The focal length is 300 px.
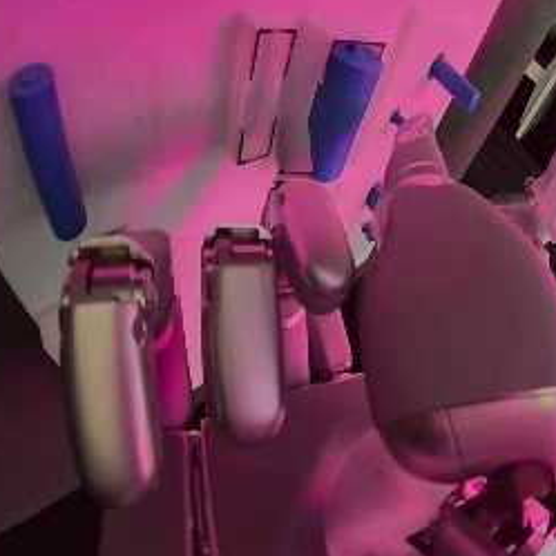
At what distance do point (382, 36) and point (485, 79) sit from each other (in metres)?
0.289

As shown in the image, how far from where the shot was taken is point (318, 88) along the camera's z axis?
12.9 centimetres

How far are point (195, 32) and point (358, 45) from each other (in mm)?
76

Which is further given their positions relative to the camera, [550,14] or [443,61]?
[550,14]

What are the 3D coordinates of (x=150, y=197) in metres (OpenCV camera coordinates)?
(-0.062, -0.028, 0.138)

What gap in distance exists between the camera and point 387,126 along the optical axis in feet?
0.722

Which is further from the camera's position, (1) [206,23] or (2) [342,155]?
(2) [342,155]

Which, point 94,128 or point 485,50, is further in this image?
point 485,50

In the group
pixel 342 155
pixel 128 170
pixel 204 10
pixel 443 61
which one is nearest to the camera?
pixel 204 10

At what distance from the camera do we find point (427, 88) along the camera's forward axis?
21.7cm

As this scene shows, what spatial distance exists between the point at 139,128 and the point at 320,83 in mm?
83

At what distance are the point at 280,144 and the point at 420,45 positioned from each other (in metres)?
0.129

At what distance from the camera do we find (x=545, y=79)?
2.825 ft

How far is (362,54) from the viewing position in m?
0.119

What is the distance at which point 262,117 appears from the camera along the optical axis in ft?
0.424

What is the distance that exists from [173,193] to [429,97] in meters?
0.232

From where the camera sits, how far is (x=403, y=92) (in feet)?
0.650

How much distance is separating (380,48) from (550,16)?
54.3 centimetres

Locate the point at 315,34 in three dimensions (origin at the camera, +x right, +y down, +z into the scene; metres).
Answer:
(0.013, -0.084, 0.110)

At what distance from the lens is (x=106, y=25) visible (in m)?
0.076

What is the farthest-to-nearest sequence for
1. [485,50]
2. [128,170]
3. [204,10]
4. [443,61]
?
[485,50] → [443,61] → [128,170] → [204,10]

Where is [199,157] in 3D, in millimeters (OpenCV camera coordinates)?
(-39, -45, 140)

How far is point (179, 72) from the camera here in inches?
4.07
